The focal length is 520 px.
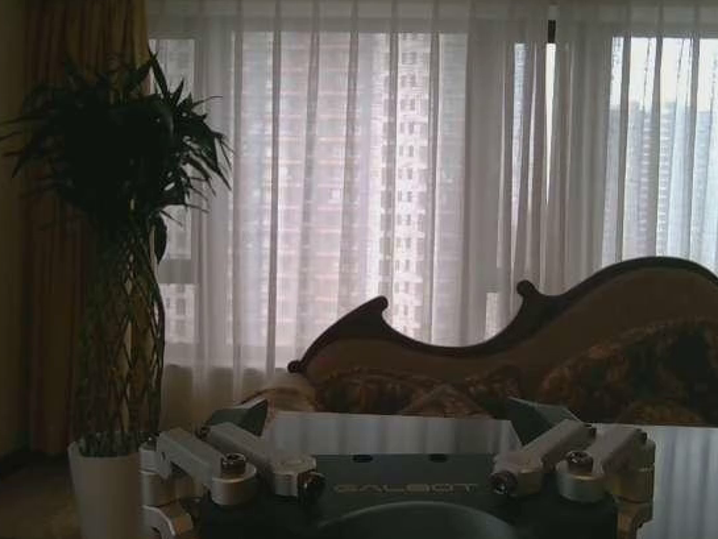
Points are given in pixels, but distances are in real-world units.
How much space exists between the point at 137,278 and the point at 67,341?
0.768 m

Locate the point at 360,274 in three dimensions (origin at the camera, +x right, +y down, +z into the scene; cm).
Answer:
(0.6, 2.7, 253.3)

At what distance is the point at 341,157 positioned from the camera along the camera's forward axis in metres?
2.528

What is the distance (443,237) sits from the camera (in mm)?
2520

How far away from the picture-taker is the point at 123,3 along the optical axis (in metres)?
2.399

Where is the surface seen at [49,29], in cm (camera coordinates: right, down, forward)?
(-140.5, -108.8, 238.5)

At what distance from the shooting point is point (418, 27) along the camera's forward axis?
2512 mm

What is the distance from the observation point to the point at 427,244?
252.3 cm

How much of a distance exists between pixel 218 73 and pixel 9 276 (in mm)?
1351

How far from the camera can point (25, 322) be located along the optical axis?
2.419 metres

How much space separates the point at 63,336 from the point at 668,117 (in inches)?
120.19

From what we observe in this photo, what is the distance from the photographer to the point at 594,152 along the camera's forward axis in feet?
8.252

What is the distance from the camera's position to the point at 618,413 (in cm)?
159.1

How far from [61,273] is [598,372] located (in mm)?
2302

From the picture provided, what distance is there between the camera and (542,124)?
98.80 inches

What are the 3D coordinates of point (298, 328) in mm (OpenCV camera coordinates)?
(-298, 292, 2541)

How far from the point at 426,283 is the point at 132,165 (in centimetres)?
139.7

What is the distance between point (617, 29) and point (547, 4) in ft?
1.174
